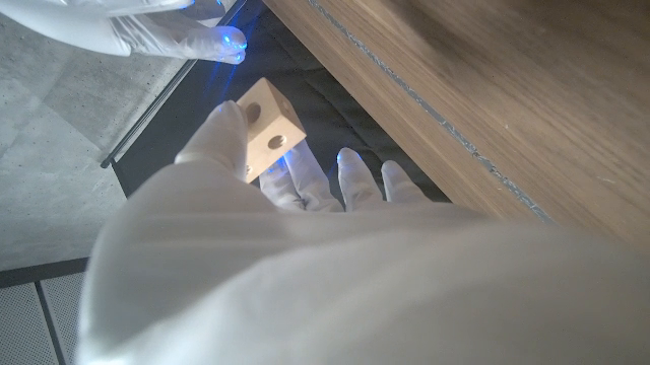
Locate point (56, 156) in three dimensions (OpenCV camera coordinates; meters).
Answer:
(-0.953, -0.106, 0.817)

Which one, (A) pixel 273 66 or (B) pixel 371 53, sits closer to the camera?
(B) pixel 371 53

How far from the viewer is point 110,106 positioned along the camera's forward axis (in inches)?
31.84

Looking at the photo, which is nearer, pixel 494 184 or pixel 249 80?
pixel 494 184

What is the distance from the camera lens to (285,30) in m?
0.68

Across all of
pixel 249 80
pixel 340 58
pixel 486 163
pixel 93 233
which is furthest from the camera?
pixel 93 233

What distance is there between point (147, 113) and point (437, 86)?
1027 millimetres

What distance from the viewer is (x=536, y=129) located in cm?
16.1

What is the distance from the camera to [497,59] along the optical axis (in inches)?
5.81

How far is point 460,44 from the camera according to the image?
6.47 inches

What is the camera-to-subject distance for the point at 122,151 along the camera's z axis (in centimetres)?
90.2

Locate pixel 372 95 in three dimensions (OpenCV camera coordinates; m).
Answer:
(0.100, -0.164, 0.436)

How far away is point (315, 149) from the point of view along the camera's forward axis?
0.61 meters

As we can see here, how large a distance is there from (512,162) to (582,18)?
0.14 metres

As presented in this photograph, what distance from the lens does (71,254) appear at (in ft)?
3.92

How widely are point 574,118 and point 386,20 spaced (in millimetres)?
169

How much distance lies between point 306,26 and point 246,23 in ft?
1.22

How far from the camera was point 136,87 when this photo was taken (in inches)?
32.10

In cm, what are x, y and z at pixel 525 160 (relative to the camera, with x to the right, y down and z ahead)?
(17.7, -2.2, 19.4)

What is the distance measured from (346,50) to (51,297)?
5.515ft

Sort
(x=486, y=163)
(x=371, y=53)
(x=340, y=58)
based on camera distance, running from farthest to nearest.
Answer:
(x=340, y=58), (x=371, y=53), (x=486, y=163)

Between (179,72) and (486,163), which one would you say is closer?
(486,163)

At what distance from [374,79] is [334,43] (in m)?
0.10
